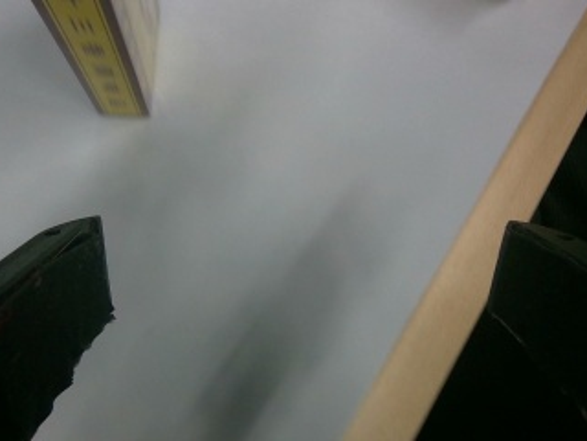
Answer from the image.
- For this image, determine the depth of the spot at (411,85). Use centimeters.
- 20.0 cm
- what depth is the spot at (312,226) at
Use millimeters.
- 177 mm
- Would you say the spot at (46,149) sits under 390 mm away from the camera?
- yes
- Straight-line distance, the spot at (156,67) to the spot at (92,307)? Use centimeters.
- 13.8 cm
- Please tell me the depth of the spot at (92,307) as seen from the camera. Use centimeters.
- 8.1 cm
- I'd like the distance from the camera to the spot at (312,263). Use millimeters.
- 173 mm
